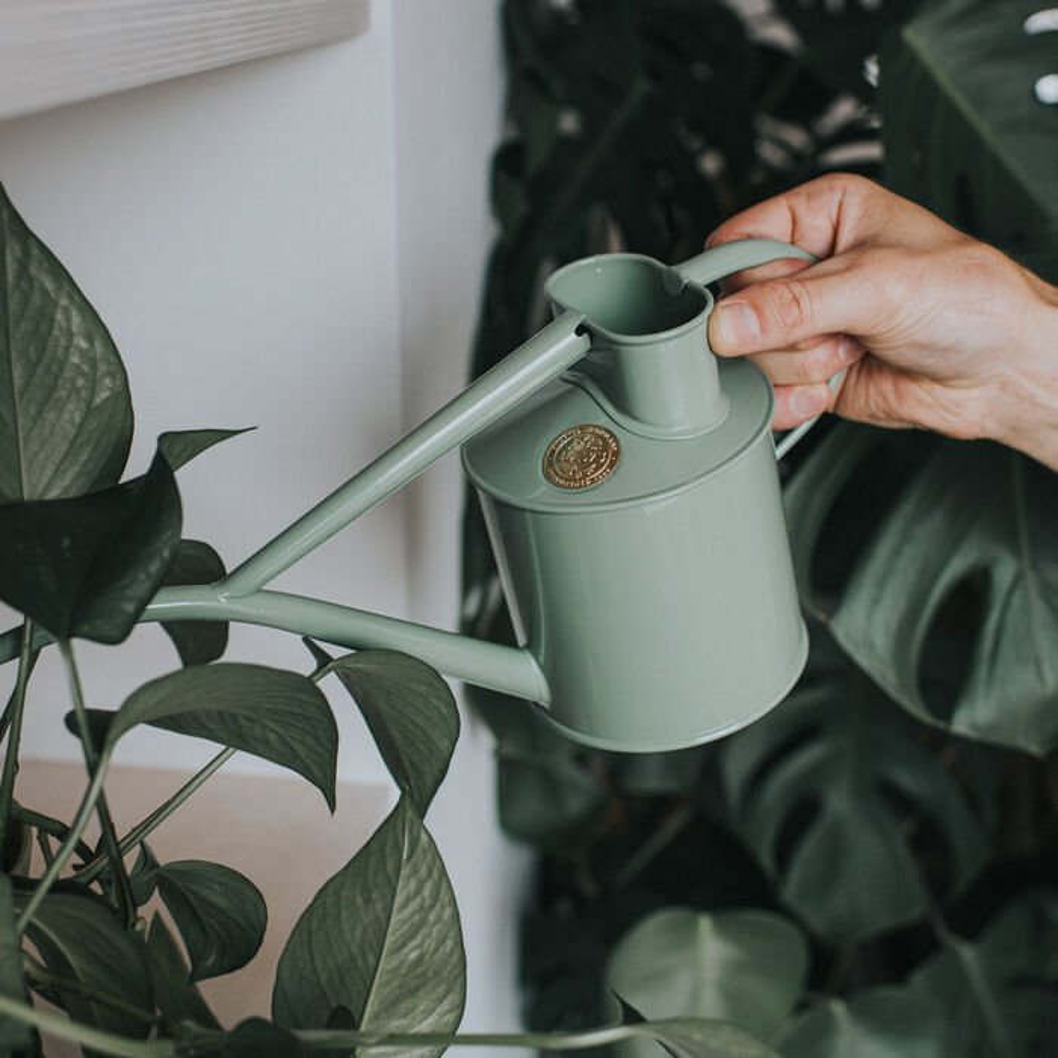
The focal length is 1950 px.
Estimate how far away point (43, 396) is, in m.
0.569
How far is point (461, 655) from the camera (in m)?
0.655
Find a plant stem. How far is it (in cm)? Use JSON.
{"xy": [473, 1040], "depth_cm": 51.2}
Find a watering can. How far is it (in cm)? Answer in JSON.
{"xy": [594, 520], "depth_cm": 63.1}
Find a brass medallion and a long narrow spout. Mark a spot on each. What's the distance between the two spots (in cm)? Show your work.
Brass medallion: pixel (582, 457), depth ≈ 64.6 cm
Long narrow spout: pixel (360, 635), depth ≈ 61.9 cm
Difference across the image ≈ 9.2 cm
Depth difference = 64.6 - 61.9 = 2.7 cm
Straight-line distance = √(difference across the image² + depth difference²) = √(9.2² + 2.7²) = 9.6 cm
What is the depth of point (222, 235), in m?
0.820
